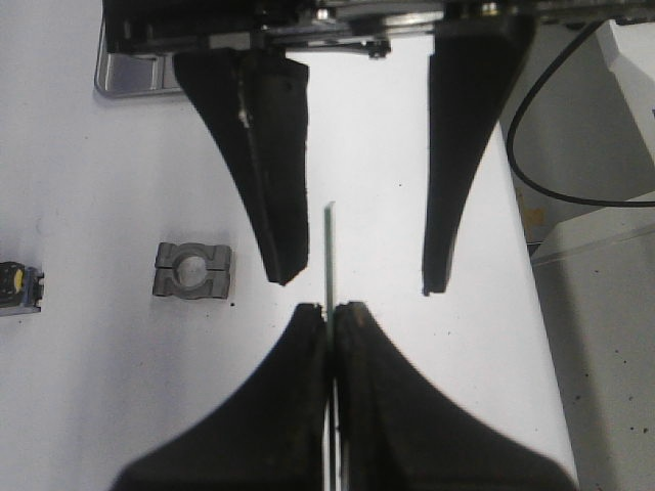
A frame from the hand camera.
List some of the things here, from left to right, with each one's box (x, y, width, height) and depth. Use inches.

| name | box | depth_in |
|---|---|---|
| black electronic component | [0, 262, 44, 54] | 13.5 |
| gray metal tray | [95, 23, 86, 75] | 16.9 |
| gray metal clamp block | [152, 242, 79, 58] | 14.1 |

